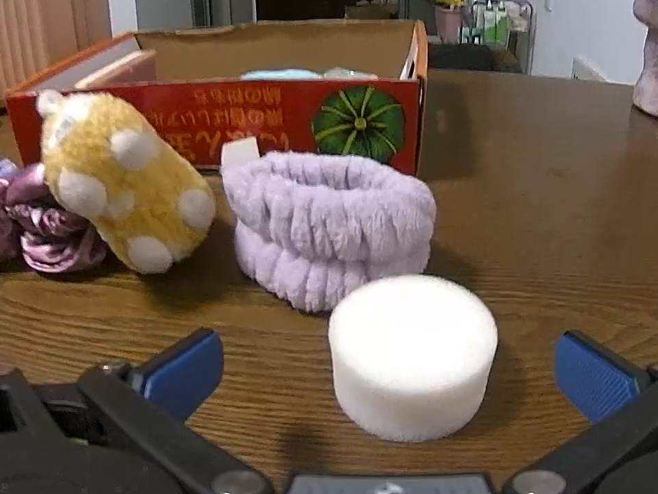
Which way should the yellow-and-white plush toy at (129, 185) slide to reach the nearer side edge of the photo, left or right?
left
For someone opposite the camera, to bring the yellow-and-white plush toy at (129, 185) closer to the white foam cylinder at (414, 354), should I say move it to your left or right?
left
